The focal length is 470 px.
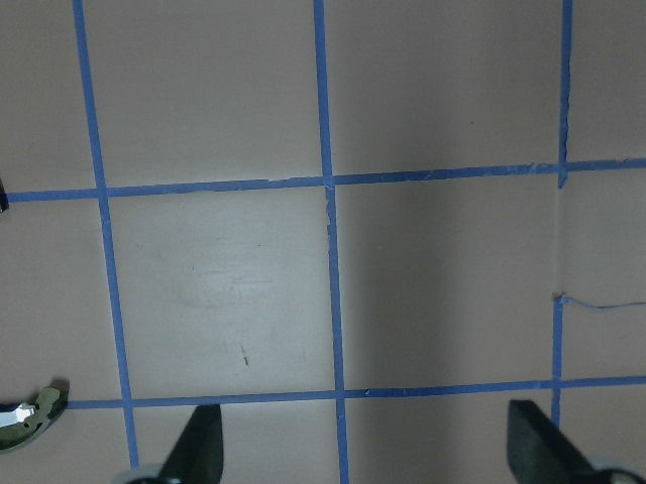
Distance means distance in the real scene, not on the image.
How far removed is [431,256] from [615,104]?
24.1cm

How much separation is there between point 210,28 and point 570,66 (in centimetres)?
36.3

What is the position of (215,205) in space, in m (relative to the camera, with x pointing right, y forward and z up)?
(-0.118, 0.494, 0.038)

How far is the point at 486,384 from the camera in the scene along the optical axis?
52.3cm

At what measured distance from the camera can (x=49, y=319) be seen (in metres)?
0.52

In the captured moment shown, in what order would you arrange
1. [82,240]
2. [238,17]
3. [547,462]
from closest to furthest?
1. [547,462]
2. [238,17]
3. [82,240]

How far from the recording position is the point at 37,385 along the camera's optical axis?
20.81 inches

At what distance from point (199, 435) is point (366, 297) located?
39.2 centimetres

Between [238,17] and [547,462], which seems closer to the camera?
[547,462]

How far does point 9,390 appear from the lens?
53.0 centimetres

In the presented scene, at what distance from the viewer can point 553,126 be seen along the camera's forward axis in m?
0.48

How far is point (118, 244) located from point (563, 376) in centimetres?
51.1

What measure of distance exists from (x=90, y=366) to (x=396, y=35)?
486mm

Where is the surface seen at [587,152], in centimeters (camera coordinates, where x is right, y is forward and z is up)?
(26.9, 48.1, 9.1)

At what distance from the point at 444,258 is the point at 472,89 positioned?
176 millimetres

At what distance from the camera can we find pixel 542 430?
125mm

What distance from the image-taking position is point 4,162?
48.8 centimetres

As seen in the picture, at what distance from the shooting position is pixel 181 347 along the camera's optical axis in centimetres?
52.0

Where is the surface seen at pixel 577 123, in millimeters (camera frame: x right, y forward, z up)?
(256, 476, 121)

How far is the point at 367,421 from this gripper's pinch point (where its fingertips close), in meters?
0.40

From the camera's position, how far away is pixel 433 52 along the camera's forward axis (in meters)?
0.47

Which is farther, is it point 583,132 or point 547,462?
point 583,132

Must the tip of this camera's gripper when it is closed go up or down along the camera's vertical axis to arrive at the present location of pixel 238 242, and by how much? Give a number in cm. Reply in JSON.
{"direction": "up", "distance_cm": 5.7}

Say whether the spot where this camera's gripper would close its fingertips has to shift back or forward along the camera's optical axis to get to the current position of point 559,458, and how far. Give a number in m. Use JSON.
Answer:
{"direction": "back", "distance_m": 0.048}

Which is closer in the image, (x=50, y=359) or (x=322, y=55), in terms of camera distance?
(x=322, y=55)

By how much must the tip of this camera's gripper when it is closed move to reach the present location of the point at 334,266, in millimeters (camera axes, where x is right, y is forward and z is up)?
(-4, 343, 31)

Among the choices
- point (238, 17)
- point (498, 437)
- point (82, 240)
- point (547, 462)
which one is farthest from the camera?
point (498, 437)
